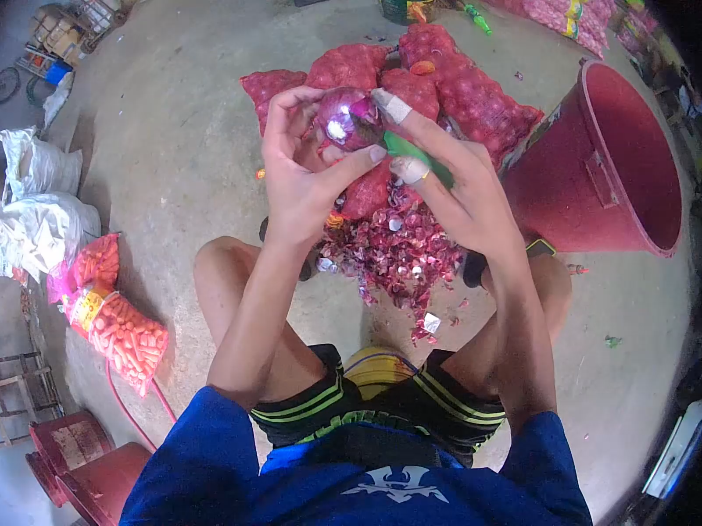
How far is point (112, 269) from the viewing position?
79.8cm

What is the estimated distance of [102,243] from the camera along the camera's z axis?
792mm

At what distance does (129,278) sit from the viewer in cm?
91.2

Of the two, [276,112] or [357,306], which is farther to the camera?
[357,306]

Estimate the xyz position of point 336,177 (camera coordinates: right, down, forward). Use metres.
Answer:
(-0.011, -0.069, 0.212)

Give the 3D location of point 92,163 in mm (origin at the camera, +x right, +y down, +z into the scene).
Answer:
(-1475, -595, 944)

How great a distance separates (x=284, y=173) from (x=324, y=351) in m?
0.378

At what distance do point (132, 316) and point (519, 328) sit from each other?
1.170 meters

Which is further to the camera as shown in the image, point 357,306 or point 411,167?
point 357,306

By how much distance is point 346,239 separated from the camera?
82.3cm

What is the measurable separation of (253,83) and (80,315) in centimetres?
107.3

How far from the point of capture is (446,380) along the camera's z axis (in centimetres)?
39.8

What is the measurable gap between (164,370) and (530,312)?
3.970ft

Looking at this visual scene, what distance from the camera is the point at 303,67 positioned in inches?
35.17

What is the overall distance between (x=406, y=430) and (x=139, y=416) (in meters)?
1.352

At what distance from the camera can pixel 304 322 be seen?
2.777 feet

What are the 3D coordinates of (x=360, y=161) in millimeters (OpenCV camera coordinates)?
(9, -82, 210)

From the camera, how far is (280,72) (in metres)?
0.716

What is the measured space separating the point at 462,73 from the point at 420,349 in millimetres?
895

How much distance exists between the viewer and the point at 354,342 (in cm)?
83.9
